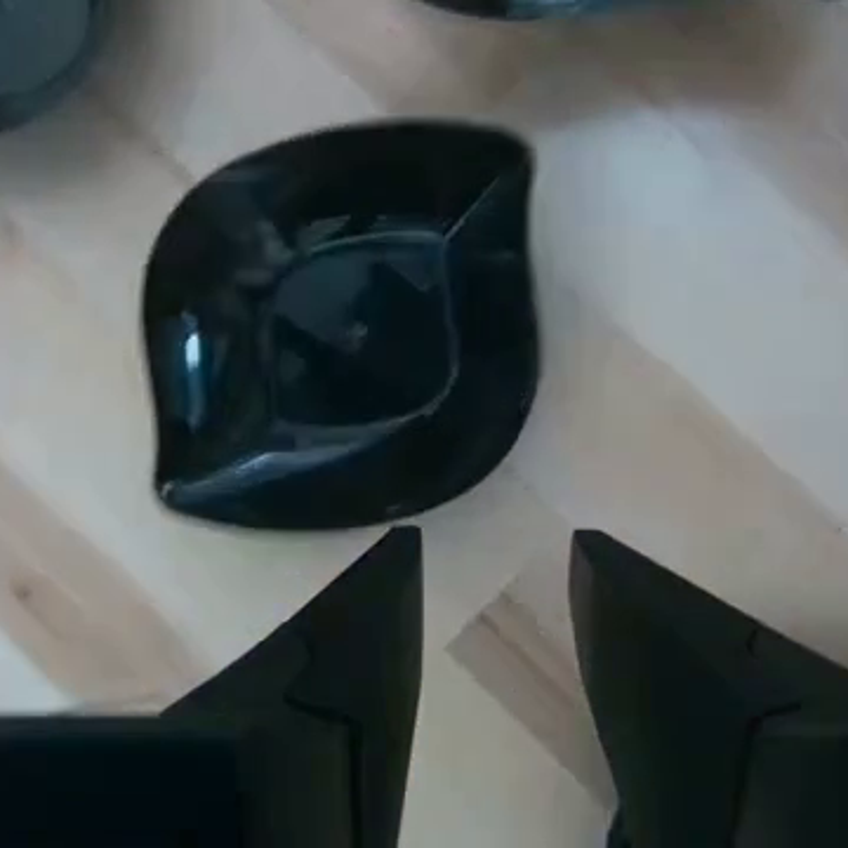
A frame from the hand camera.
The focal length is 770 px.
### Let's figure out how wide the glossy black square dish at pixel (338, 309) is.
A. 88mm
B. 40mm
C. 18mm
A

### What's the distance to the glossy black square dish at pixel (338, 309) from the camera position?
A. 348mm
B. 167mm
B

